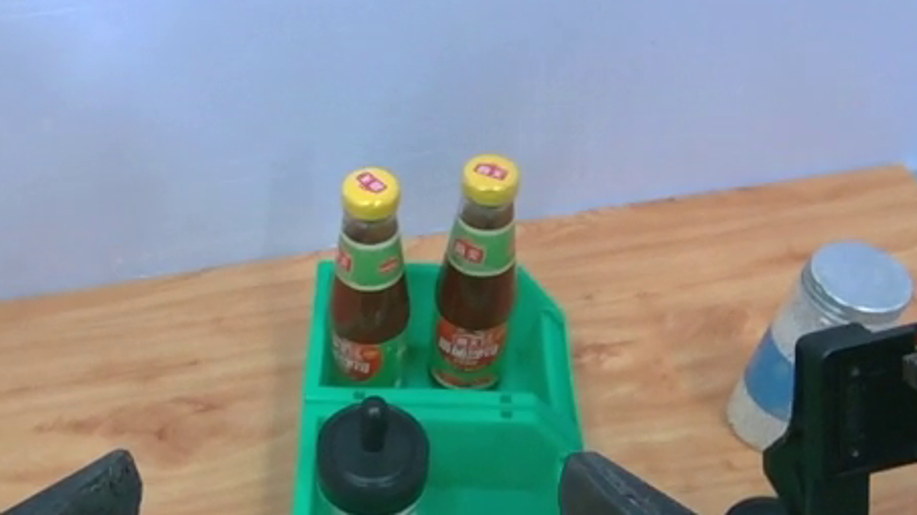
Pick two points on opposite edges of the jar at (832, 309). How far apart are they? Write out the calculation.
True span: about 14.9 cm
Edges: (727, 415), (889, 253)
Apparent span = sqrt((889 - 727)^2 + (415 - 253)^2) = 229 px
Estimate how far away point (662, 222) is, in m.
0.745
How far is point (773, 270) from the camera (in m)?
0.709
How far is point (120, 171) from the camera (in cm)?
62.6
